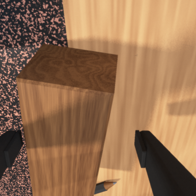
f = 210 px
Check which of the surface at (24, 8) and the surface at (17, 107) is farther from the camera.

The surface at (17, 107)

Distance of the block at (66, 117) relative to the surface at (17, 107)?

Approximately 7.3 centimetres

Figure out whether the block at (66, 117) or the surface at (134, 190) is nearer the camera.

The block at (66, 117)

Can you tell how far the surface at (55, 14) is from the camera?

Approximately 11.3 centimetres

